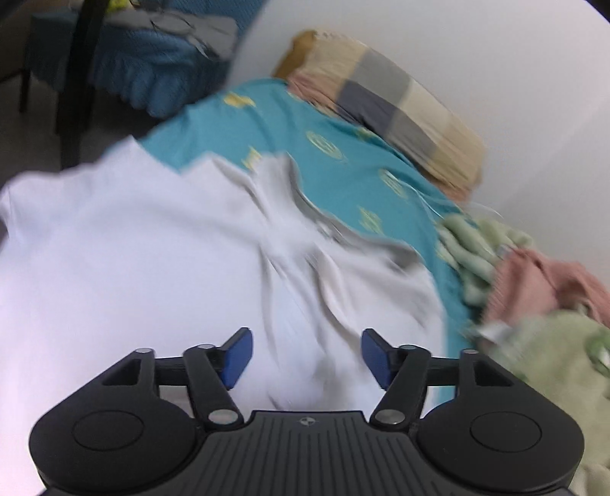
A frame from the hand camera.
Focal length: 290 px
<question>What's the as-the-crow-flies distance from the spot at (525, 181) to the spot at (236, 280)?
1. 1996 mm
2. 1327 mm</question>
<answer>2</answer>
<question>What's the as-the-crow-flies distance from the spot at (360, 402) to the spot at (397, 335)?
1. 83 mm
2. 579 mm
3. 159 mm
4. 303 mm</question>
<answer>1</answer>
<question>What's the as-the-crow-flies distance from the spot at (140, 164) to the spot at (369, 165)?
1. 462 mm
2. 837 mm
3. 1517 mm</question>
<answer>1</answer>
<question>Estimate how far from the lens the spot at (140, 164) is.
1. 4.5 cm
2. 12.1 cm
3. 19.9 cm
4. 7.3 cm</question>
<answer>3</answer>
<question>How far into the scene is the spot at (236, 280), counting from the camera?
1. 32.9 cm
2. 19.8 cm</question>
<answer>2</answer>
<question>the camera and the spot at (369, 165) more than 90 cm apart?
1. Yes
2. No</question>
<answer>2</answer>
